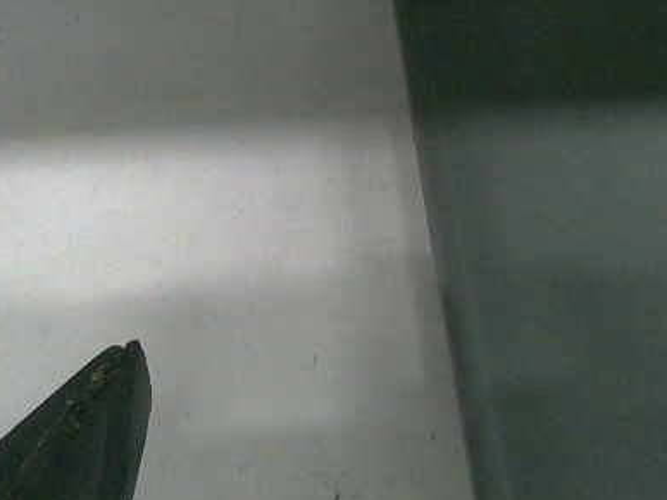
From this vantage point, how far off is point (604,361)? 14.3cm
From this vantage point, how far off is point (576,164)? 15.8cm
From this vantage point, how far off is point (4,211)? 15.8cm
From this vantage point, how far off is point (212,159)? 16.2cm
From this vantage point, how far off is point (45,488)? 7.8cm
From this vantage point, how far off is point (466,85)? 16.4cm
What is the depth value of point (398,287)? 14.9cm
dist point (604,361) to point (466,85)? 7.0cm
